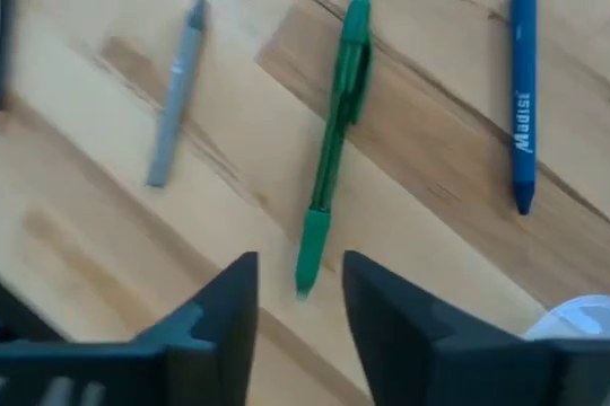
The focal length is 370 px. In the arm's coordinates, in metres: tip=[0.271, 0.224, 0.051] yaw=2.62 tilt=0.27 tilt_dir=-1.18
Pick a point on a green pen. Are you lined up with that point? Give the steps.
Green pen: at (333, 147)
Going straight down, the gripper lands at: (320, 220)
Error right in the image: about 0.004 m
Error up in the image: about 0.033 m
Image right, in the arm's axes = (cos(yaw), sin(yaw)) = (cos(2.62), sin(2.62)) = (-0.867, 0.498)
Image up, in the arm's axes = (-sin(yaw), cos(yaw)) = (-0.498, -0.867)
Move = error right * image right + error up * image up = 0.004 * (-0.867, 0.498) + 0.033 * (-0.498, -0.867) = (-0.020, -0.027) m
Goal = tip + move = (0.271, 0.224) + (-0.020, -0.027) = (0.251, 0.197) m
Length of the move = sqrt((-0.020)^2 + (-0.027)^2) = 0.034 m
Lined up (within 0.02 m)? 0.034 >= 0.02, so no
